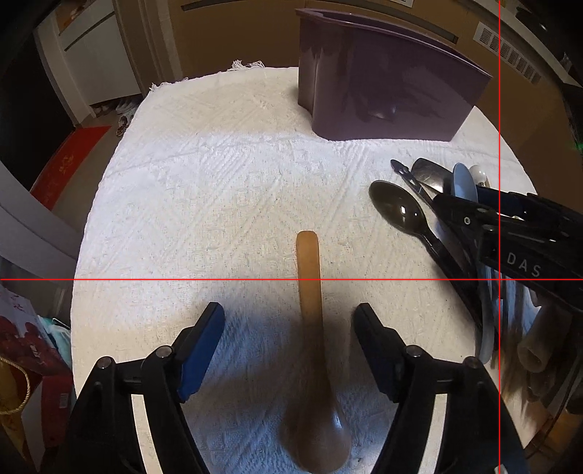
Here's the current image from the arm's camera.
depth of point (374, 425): 93 millimetres
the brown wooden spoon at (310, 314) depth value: 120 millimetres
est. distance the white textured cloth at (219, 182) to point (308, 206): 67 millimetres
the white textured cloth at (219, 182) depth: 153 millimetres
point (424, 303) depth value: 124 millimetres
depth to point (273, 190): 151 millimetres
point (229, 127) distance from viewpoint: 179 millimetres
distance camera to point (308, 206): 147 millimetres
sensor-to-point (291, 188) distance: 152 millimetres
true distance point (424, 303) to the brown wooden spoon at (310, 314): 75 millimetres
